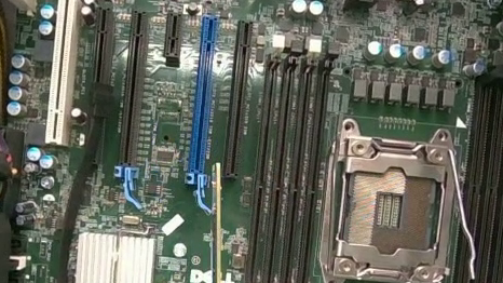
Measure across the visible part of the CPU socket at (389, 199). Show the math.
True span ≈ 8.3 cm
Edges: (381, 281), (395, 140)
Apparent span = √((395 - 381)² + (281 - 140)²) = 142 px
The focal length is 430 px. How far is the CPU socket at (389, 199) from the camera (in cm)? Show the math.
Depth = focal length × true span / apparent span = 430 × 8.3 / 142 = 25.1 cm
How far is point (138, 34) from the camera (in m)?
0.25
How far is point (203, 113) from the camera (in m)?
0.25
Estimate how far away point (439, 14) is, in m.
0.25
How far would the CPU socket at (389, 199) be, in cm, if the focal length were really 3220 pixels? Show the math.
Depth = focal length × true span / apparent span = 3220 × 8.3 / 142 = 188.2 cm
